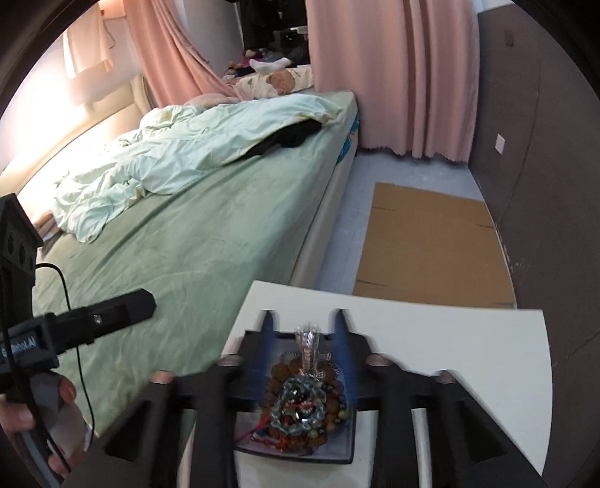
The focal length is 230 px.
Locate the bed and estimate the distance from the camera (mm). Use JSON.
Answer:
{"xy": [210, 233], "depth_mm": 406}

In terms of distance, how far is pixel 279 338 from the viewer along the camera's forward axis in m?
0.208

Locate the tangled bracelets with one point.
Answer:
[306,398]

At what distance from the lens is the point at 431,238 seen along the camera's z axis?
2.912 ft

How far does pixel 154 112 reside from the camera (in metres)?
1.002

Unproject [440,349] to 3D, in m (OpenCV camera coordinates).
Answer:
(0.156, 0.103, 0.214)

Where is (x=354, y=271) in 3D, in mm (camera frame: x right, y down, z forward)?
(191, 49, 850)

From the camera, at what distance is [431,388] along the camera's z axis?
60mm

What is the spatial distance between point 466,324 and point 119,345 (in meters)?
0.499

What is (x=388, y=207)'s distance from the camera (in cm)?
105.8

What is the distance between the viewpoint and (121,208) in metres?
0.587

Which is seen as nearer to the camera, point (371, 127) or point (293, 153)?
point (293, 153)

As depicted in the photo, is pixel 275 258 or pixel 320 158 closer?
pixel 275 258

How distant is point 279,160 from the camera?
57.3 centimetres

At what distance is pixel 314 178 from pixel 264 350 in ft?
1.725

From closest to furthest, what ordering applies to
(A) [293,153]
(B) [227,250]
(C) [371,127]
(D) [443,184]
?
1. (B) [227,250]
2. (A) [293,153]
3. (D) [443,184]
4. (C) [371,127]

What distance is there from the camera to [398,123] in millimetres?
1169

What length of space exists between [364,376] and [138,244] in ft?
1.741

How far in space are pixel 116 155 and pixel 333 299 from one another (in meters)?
1.165
